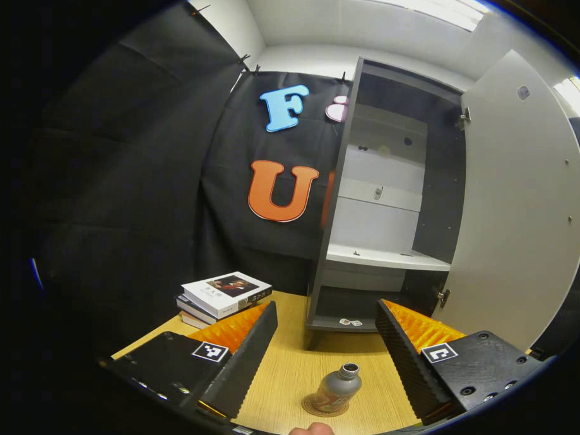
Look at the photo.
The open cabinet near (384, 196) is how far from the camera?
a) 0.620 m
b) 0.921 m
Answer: a
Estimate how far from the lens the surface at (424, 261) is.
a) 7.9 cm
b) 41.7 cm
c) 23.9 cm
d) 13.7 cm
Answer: b
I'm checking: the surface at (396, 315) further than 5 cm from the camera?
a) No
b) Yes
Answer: b
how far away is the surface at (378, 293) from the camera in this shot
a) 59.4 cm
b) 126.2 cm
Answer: a
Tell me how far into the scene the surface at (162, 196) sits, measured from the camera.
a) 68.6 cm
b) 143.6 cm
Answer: a
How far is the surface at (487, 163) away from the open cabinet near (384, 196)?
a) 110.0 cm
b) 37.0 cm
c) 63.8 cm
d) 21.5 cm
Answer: b
